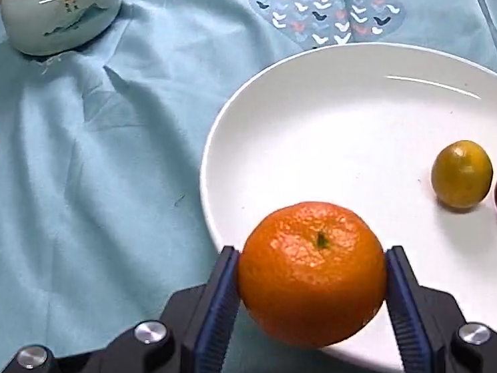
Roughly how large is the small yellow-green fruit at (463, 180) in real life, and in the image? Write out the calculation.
Actual size: about 4.1 cm
Edges: (451, 143), (473, 208)
Apparent size = sqrt((473 - 451)^2 + (208 - 143)^2) = 69 px
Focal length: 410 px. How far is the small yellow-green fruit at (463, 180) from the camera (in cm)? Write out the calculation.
Distance = focal length * actual size / apparent size = 410 * 4.1 / 69 = 24.4 cm
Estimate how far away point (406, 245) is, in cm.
22.9
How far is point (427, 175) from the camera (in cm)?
26.7
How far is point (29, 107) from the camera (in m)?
0.288
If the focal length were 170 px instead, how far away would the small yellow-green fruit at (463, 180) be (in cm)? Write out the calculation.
Distance = focal length * actual size / apparent size = 170 * 4.1 / 69 = 10.1 cm
